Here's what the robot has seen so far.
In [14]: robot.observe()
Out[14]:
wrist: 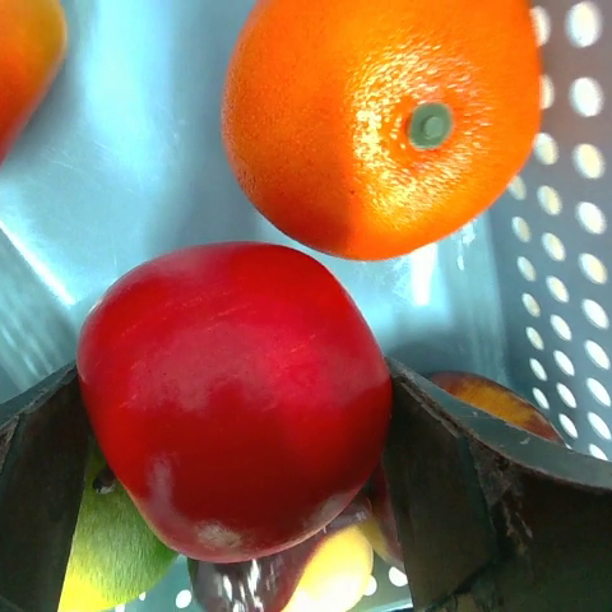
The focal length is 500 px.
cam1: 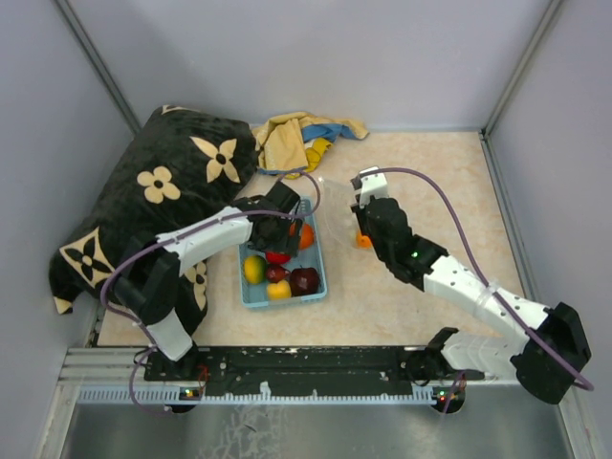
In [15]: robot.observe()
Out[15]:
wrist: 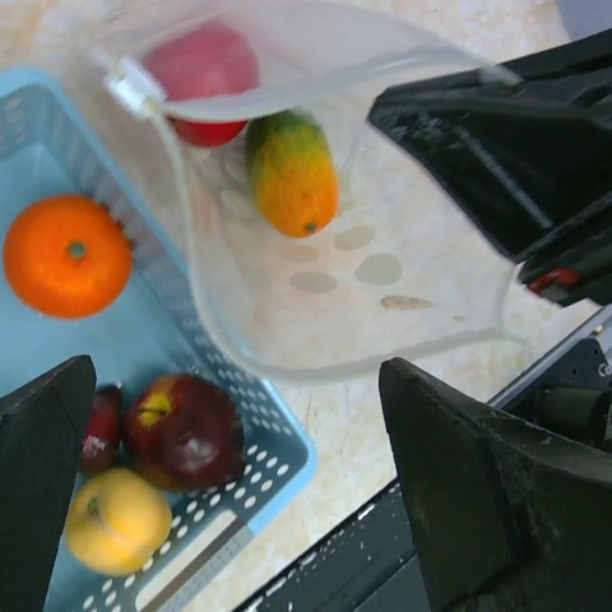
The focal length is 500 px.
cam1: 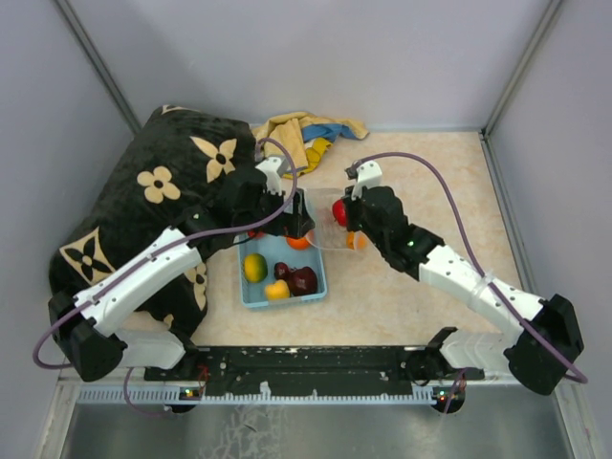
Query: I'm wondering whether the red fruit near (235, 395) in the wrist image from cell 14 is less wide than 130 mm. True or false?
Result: true
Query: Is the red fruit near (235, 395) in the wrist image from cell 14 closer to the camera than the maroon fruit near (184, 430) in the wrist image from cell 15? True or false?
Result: true
